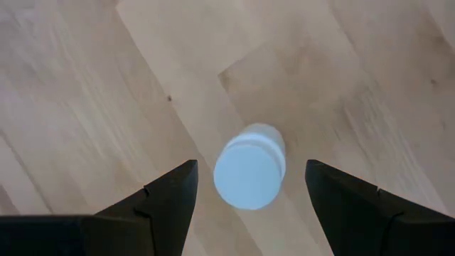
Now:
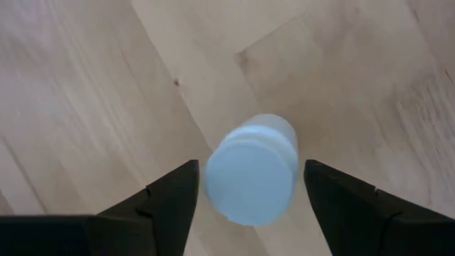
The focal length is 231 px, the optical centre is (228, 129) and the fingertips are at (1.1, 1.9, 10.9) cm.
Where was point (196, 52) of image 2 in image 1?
[185, 74]
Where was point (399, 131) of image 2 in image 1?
[349, 131]
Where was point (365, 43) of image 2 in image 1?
[318, 64]
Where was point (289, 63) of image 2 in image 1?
[261, 81]
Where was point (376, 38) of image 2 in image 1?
[325, 60]
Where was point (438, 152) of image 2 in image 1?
[378, 146]
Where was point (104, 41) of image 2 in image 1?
[107, 66]
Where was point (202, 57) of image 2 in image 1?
[191, 77]
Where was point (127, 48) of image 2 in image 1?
[127, 71]
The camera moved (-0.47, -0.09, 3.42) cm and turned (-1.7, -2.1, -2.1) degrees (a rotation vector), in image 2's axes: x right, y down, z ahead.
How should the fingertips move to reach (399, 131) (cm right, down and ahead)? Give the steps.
Same point in image 1: (349, 131)
Lens distortion: small
With the camera's turn undone = (349, 131) rotated by (1.7, 2.1, 2.1) degrees = (360, 129)
Disparity in x = 360 - 399 = -39 px
Pixels from centre = 360 - 228 = 132 px
Depth = (focal length · move right - pixels from centre · move ahead) / disparity = (231 · (-0.47) - 132 · 3.42) / (-39) = (-108.57 - 451.44) / (-39) = -560.01 / (-39) = 14.4 cm
Right of the camera = (x - centre x) · depth / focal length = (399 - 228) · 14.4 / 231 = 10.7 cm
Down from the camera = (y - centre y) · depth / focal length = (131 - 129) · 14.4 / 231 = 0.1 cm
From the fingertips = (right, down, depth) - fingertips = (10.7, 0.1, 14.4) - (1.1, 1.9, 10.9) = (9.6, -1.8, 3.5) cm
If I closed now, would that point be between the fingertips? no
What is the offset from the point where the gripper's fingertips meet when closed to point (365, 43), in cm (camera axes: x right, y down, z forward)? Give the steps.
Same point in image 1: (318, 64)
Lens distortion: small
With the camera's turn undone = (318, 64) rotated by (1.7, 2.1, 2.1) degrees = (331, 59)
Disparity in x = 331 - 365 = -34 px
Pixels from centre = 331 - 228 = 103 px
Depth = (focal length · move right - pixels from centre · move ahead) / disparity = (231 · (-0.47) - 103 · 3.42) / (-34) = (-108.57 - 352.26) / (-34) = -460.83 / (-34) = 13.6 cm
Right of the camera = (x - centre x) · depth / focal length = (365 - 228) · 13.6 / 231 = 8.1 cm
Down from the camera = (y - centre y) · depth / focal length = (43 - 129) · 13.6 / 231 = -5.1 cm
From the fingertips = (right, down, depth) - fingertips = (8.1, -5.1, 13.6) - (1.1, 1.9, 10.9) = (7.0, -7.0, 2.7) cm
If I closed now, would that point be between the fingertips? no
